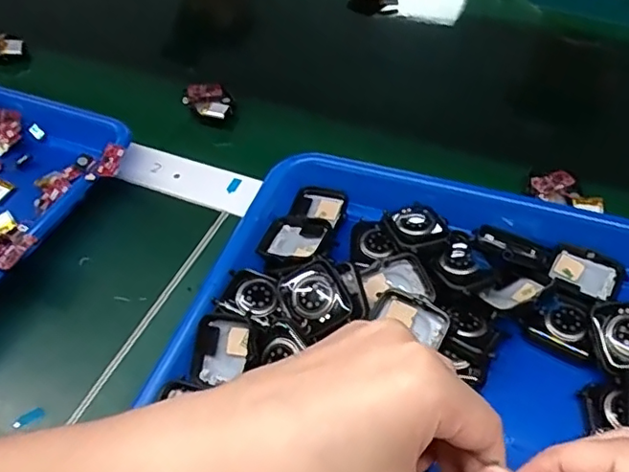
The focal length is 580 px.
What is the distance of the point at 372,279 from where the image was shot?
13.38 inches

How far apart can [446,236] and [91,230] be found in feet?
0.877

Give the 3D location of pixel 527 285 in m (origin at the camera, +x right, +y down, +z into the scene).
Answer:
(0.128, 0.030, 0.348)

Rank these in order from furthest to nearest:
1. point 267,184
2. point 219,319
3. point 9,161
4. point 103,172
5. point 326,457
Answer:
point 9,161 > point 103,172 > point 267,184 > point 219,319 > point 326,457

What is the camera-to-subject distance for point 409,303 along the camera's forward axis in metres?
0.321

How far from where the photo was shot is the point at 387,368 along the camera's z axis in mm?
181

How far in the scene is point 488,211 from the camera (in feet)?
1.312

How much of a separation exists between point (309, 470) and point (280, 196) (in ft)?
0.785

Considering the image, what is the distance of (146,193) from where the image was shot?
1.541 ft

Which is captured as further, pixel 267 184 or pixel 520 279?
pixel 267 184

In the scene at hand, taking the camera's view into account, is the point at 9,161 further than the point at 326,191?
Yes

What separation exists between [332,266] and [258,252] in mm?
59

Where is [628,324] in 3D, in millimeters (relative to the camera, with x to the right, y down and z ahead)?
(166, 47, 306)

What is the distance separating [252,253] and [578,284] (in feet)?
0.658

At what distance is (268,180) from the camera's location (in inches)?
15.34

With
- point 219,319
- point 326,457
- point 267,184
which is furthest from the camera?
point 267,184

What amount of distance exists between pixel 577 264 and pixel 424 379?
0.222 meters

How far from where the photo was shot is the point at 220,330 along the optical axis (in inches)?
12.77

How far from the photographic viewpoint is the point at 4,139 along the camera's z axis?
0.496 m

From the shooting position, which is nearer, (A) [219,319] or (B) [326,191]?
(A) [219,319]

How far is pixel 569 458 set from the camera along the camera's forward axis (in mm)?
196

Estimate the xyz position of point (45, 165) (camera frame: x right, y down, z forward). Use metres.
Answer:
(-0.224, -0.059, 0.483)
